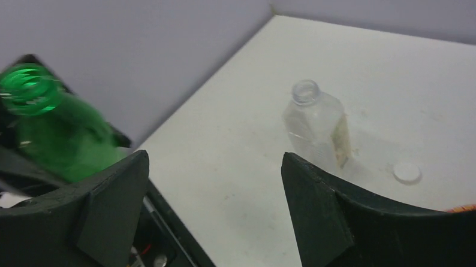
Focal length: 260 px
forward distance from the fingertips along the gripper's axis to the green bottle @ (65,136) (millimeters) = 27
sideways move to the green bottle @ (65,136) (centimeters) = left: 10
